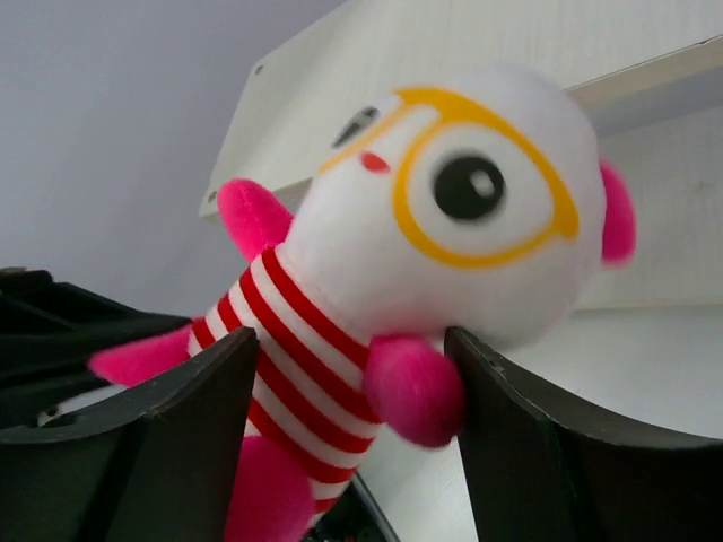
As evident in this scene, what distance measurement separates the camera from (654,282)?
40.5 cm

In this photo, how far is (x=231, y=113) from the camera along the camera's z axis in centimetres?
56.6

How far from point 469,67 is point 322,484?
0.750 ft

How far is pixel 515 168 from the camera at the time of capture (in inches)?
5.38

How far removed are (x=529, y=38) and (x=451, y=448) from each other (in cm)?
45.2

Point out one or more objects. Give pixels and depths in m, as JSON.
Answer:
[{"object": "cream shelf board", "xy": [475, 45], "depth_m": 0.256}]

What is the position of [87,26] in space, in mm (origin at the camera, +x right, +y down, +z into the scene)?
(-284, -258, 454)

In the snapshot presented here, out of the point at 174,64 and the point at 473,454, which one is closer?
the point at 473,454

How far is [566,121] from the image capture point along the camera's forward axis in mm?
145

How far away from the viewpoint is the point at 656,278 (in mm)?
406

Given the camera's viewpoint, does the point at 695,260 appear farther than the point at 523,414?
Yes

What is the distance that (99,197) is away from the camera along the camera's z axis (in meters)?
0.532

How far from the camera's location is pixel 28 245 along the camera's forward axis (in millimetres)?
515

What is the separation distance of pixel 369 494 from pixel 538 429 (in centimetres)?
56.9

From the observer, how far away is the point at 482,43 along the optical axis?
0.252 m

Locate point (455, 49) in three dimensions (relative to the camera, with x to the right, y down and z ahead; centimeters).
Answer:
(5.7, -13.7, 26.7)

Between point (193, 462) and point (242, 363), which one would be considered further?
point (242, 363)

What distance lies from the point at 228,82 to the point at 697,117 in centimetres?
52.2
